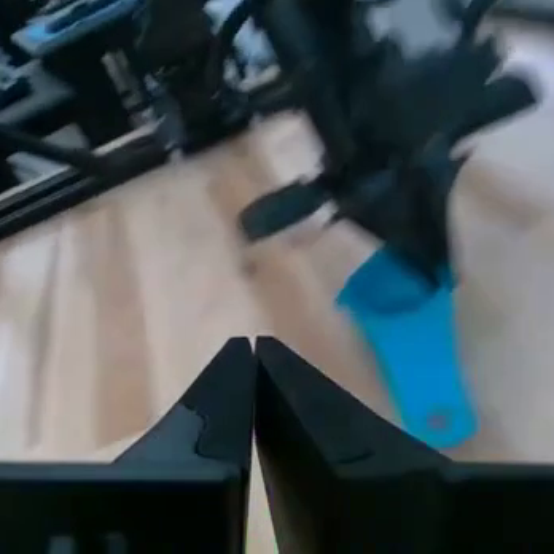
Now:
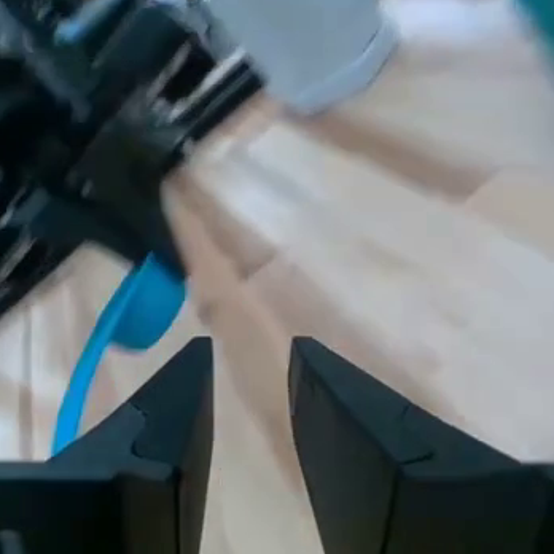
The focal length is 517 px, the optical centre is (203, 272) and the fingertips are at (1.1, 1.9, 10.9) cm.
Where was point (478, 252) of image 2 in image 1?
[532, 275]
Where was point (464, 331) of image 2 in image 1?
[511, 345]
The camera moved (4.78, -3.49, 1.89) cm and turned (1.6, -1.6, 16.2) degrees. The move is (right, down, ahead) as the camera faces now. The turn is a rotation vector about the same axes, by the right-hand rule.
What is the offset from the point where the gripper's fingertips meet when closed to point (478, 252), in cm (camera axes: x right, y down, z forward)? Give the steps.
In image 1: (532, 275)
Lens distortion: small
Corrected for the turn = (532, 275) rotated by (-1.6, 1.6, -16.2) degrees = (541, 194)
Shift in x = 541 − 478 = 63 px
Pixels from centre = 541 − 203 = 338 px
Depth = (focal length × move right − pixels from centre × move ahead) ÷ shift = (517 × 4.78 − 338 × 1.89) ÷ 63 = (2471.26 − 638.82) ÷ 63 = 1832.44 ÷ 63 = 29.1 cm
Right of the camera ≈ 15.7 cm
Down from the camera ≈ -1.1 cm
Offset = (right, down, depth) − fingertips = (15.7, -1.1, 29.1) − (1.1, 1.9, 10.9) = (14.6, -3.0, 18.2) cm
If I closed now, would that point be between the fingertips? no
